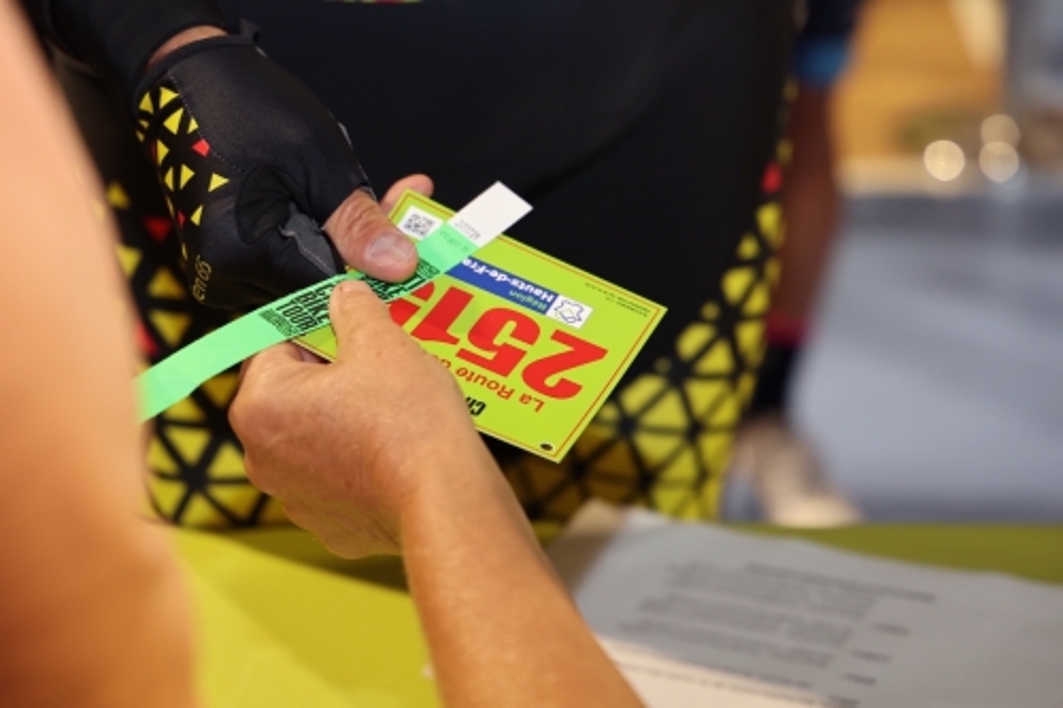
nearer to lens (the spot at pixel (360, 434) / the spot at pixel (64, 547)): The spot at pixel (64, 547)
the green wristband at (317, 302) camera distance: 87.8 cm
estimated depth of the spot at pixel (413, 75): 102.2 cm
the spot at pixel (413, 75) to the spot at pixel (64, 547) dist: 45.8 cm
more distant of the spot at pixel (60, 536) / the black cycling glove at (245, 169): The black cycling glove at (245, 169)
